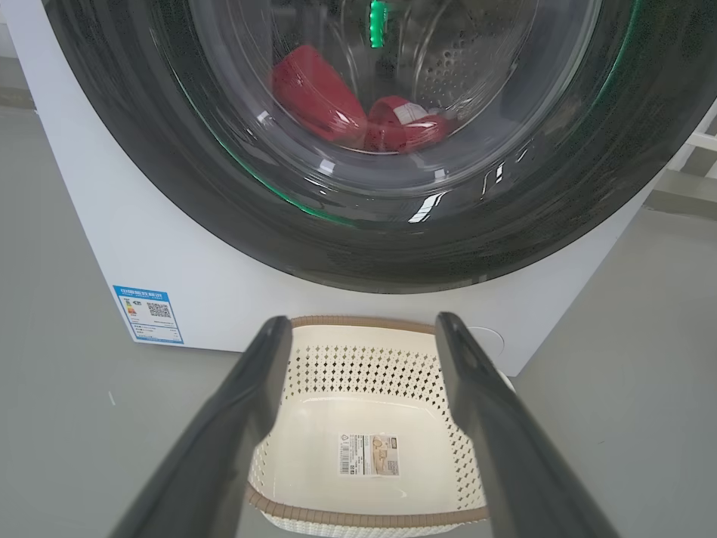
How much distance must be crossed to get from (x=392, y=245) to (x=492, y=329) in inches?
7.45

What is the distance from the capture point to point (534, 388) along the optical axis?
588mm

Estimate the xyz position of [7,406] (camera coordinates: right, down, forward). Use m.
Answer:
(-0.417, 0.163, 0.432)

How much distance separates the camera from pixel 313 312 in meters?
0.47

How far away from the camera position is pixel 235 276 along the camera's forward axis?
43.4 centimetres

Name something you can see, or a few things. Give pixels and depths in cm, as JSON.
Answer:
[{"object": "washing machine", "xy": [118, 245], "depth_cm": 41.4}]

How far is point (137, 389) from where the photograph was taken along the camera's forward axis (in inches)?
18.67

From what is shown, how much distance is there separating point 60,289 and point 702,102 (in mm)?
792

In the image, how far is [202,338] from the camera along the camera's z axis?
510 mm

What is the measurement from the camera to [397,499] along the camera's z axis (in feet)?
1.40

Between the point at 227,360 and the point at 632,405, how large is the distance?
0.68 m

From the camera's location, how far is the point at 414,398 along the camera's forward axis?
1.690 ft

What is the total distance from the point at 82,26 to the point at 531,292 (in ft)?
1.49

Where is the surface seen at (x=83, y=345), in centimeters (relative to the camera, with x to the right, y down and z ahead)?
(-37.4, 10.5, 50.6)

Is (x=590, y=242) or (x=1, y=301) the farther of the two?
(x=1, y=301)

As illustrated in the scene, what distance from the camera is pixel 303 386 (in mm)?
492

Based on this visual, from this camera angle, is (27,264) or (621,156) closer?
(621,156)

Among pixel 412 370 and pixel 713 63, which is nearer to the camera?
pixel 713 63
